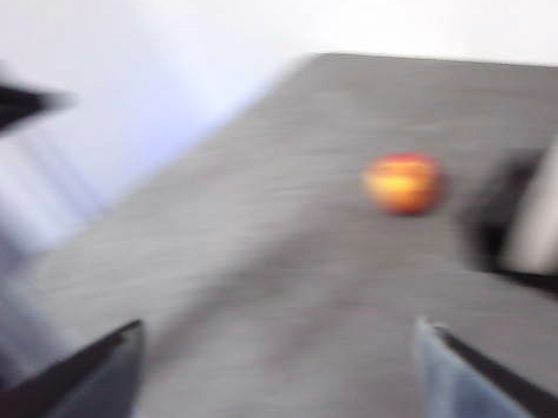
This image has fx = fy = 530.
Now find how far the point at column 341, row 65 is from the apple seen at column 403, row 182. Answer in centimeters.
51.3
How far does the apple seen at column 403, row 182 lie from the point of view of this shot, in centimeters?
61.2
What is the distance between the point at column 274, row 51 and the point at column 303, row 89, measured point to point, in centimeters?
25.6
Depth check: which is nearer the camera, the point at column 468, row 155 or the point at column 80, row 377?
point at column 80, row 377
From this vantage point, how far off is the point at column 349, row 147, in centimeters?
81.9
Which is farther away in this picture, the point at column 475, row 346 or the point at column 341, row 65?
point at column 341, row 65
Verify: the point at column 274, row 51 has smaller depth from the camera than the point at column 303, row 89. (Y/N)
N
The point at column 468, row 155 to the point at column 349, row 147, how far, in centimeters?
18.9
